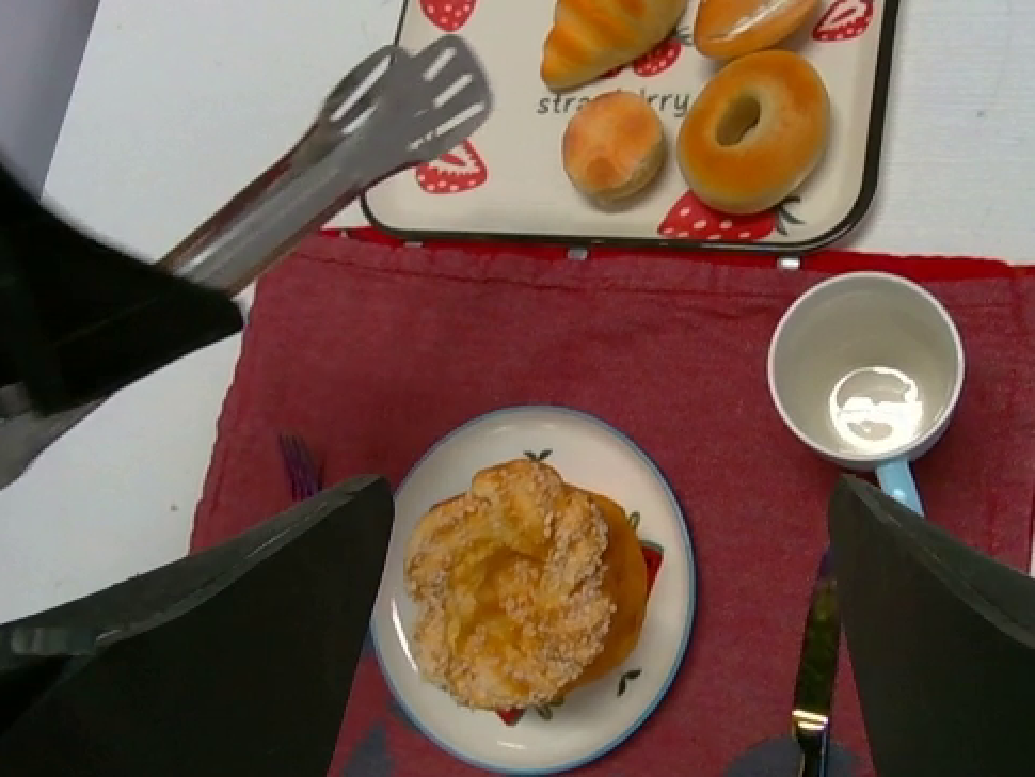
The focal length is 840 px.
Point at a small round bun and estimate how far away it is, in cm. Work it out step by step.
Position in the image: (611, 141)
Edges: (570, 179), (655, 115)
Apparent span = √((655 − 570)² + (179 − 115)²) = 106 px
Real span ≈ 6.4 cm
Distance from the camera = focal length × real span ÷ apparent span = 840 × 6.4 ÷ 106 = 50.7 cm
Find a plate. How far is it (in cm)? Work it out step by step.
Position in the image: (553, 739)
Edges: (503, 772), (573, 412)
Apparent span = √((573 − 503)² + (772 − 412)²) = 367 px
Real span ≈ 20.7 cm
Distance from the camera = focal length × real span ÷ apparent span = 840 × 20.7 ÷ 367 = 47.4 cm
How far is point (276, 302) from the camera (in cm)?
60.2
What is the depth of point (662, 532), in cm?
46.5
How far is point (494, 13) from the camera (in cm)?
59.7
